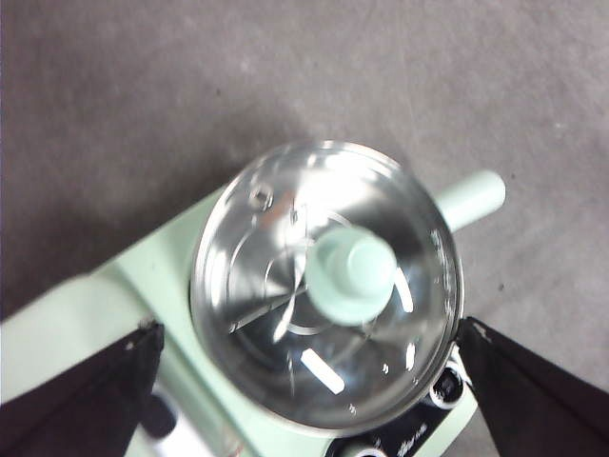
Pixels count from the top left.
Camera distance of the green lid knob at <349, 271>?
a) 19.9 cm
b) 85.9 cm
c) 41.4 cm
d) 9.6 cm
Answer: a
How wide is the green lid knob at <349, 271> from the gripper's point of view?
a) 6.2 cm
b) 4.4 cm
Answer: b
